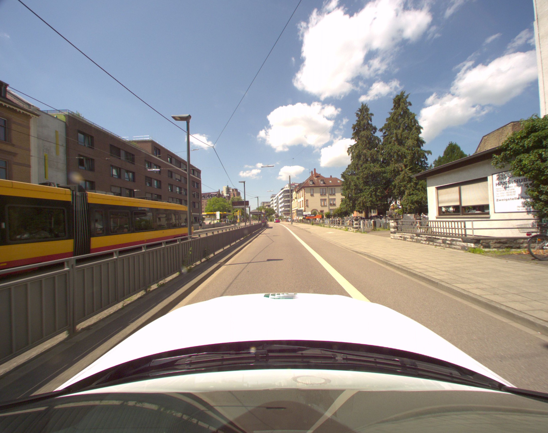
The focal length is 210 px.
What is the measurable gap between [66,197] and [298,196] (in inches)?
2728

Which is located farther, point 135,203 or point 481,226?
point 135,203

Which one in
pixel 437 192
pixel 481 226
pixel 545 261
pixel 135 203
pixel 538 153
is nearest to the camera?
pixel 545 261

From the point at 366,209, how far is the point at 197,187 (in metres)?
50.7

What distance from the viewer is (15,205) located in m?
6.86

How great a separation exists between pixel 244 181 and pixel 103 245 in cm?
1028

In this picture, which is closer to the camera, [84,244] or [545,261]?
[545,261]

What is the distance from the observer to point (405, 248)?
835 centimetres

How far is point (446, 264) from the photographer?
5565 millimetres

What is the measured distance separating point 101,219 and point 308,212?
156 feet

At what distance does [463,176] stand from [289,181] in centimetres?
4343

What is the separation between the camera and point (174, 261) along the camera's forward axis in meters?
5.17

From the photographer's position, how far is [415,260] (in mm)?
6244

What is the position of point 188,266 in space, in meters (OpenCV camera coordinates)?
(-2.48, 1.42, 5.73)

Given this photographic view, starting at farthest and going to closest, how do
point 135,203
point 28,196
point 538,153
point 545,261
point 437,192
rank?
1. point 135,203
2. point 437,192
3. point 28,196
4. point 538,153
5. point 545,261

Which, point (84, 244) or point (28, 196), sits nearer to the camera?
point (28, 196)

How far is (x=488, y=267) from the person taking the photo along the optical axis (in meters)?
5.05

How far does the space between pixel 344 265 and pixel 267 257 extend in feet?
9.70

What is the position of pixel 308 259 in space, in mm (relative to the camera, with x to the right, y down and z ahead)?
(1080, 1542, 7270)

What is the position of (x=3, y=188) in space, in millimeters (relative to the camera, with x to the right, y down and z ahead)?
(-8840, -853, 6614)

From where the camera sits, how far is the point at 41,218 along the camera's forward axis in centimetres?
953

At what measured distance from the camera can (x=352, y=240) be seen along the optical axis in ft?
40.8

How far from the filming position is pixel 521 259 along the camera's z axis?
18.2 feet
